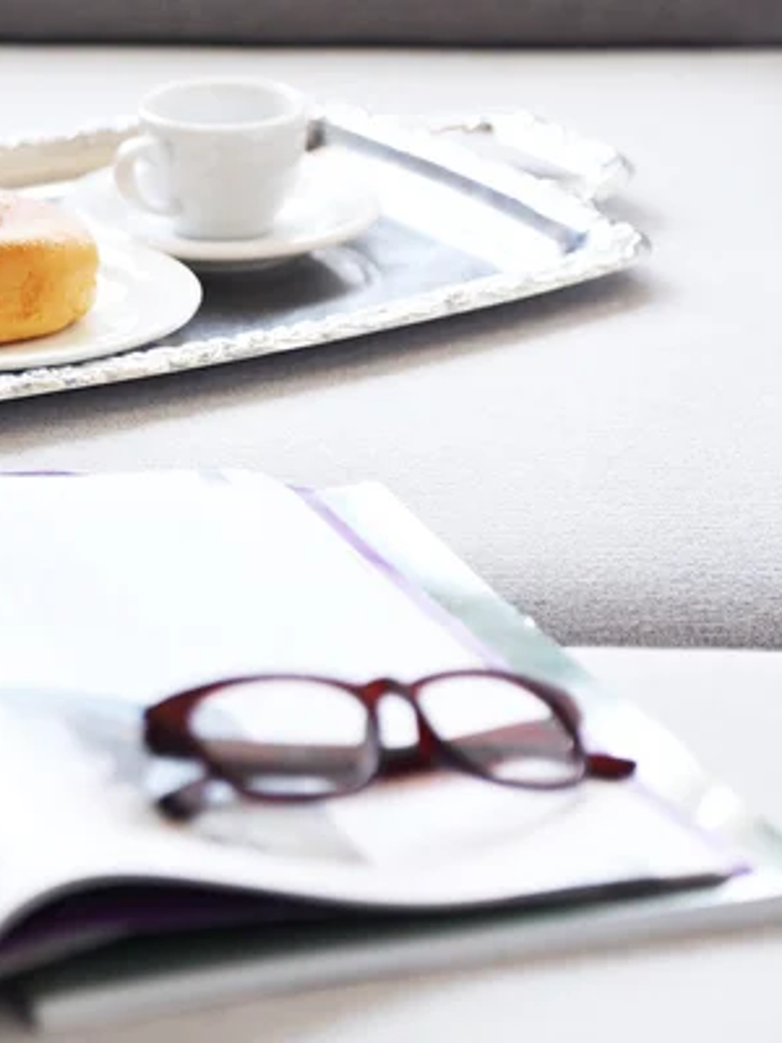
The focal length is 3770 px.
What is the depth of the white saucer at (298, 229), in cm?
137.8
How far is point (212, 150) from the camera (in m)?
1.35
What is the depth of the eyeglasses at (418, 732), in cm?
103.7
